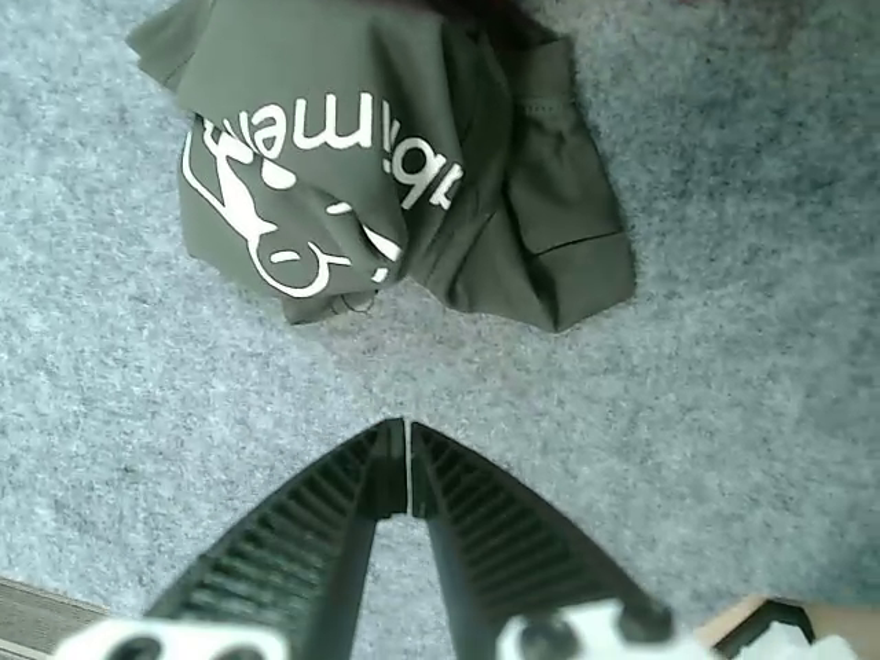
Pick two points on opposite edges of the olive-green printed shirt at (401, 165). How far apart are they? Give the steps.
Real size ≈ 14.6 cm
Endpoints: (179, 165), (602, 165)
Size in pixels = 602 - 179 = 423 px
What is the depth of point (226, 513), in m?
0.283
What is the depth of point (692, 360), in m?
0.229
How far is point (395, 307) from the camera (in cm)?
24.9
